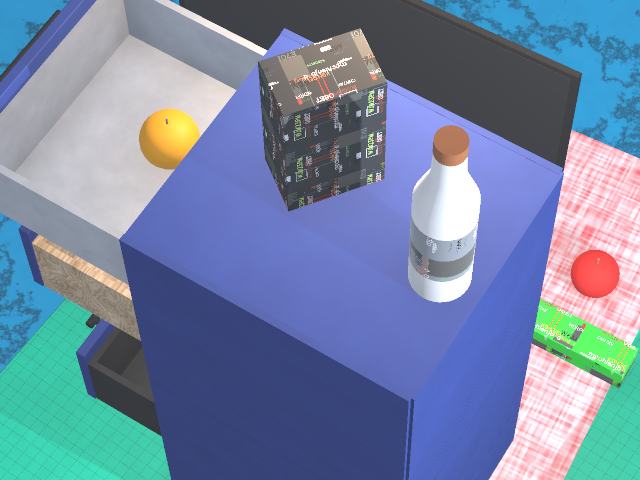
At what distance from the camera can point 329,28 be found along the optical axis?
2262mm

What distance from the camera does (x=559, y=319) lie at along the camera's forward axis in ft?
7.840

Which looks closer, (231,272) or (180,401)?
(231,272)

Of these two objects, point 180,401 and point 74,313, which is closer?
point 180,401

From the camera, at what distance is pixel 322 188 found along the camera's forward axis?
1762 millimetres

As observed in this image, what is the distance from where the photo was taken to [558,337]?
93.57 inches

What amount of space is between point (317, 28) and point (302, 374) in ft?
2.102

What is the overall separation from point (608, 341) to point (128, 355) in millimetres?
616

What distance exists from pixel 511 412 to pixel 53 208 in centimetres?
67.3

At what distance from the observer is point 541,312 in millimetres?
2395

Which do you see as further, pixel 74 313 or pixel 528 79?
pixel 74 313

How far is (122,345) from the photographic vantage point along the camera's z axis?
2204 millimetres

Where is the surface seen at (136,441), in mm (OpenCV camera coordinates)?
(-233, 256, 2355)

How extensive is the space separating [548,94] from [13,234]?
158.8 cm

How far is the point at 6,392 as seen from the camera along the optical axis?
2.392 metres

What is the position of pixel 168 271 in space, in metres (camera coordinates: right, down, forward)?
(-0.144, 0.030, 1.754)

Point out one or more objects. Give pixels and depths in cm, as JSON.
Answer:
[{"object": "bottle", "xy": [444, 221], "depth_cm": 160.0}]

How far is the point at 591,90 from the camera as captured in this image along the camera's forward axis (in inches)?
142.11
